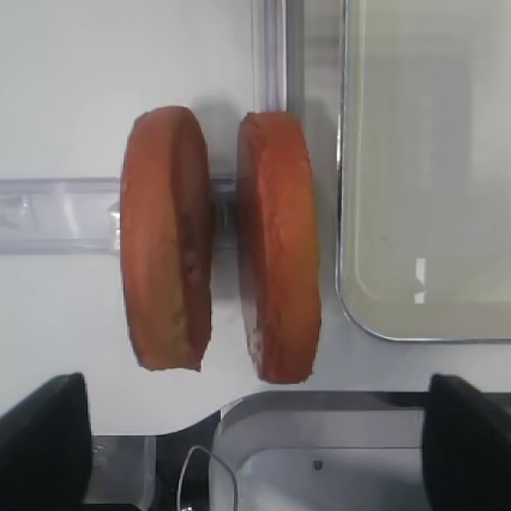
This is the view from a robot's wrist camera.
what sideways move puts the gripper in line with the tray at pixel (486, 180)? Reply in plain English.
It comes to 10.3 cm to the right.

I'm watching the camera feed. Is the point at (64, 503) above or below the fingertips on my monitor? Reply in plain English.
The point at (64, 503) appears below the fingertips in the photo.

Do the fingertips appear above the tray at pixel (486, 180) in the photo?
No.

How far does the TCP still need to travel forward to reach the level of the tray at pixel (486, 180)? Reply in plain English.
15.0 cm ahead.

